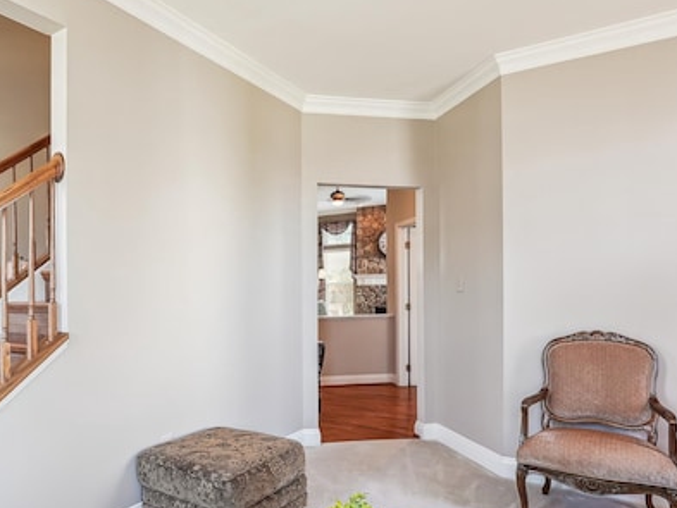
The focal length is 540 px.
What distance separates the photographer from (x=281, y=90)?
162 inches

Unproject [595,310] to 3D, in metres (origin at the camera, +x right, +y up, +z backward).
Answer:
(1.56, -0.36, -3.63)

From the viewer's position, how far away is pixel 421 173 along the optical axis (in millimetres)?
4759

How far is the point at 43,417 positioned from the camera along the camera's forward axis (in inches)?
88.0

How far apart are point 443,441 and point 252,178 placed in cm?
261

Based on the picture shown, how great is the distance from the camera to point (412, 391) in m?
6.81

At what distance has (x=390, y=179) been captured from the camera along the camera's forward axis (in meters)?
4.66

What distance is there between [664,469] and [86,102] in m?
3.21

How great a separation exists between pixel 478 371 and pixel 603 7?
242 cm

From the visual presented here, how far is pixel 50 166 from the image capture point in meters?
2.32

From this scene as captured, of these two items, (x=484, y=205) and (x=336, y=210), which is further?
(x=336, y=210)

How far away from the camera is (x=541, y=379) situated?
3.76 meters

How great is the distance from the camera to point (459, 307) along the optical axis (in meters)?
4.38

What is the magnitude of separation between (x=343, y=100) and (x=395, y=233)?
2961 millimetres

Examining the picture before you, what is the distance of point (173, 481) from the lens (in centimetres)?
256

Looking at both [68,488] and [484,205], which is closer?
[68,488]

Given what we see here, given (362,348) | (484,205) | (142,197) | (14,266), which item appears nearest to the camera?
(142,197)

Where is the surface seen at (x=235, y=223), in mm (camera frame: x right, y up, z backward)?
(-710, 210, -3633)

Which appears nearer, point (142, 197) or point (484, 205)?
point (142, 197)

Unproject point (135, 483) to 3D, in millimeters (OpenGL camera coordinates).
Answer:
(-1061, -1196, -2699)

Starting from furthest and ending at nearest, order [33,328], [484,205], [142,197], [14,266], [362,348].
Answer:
[362,348]
[484,205]
[14,266]
[142,197]
[33,328]

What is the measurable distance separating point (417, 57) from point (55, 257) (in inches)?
107

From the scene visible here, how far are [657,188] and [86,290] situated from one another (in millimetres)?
3278
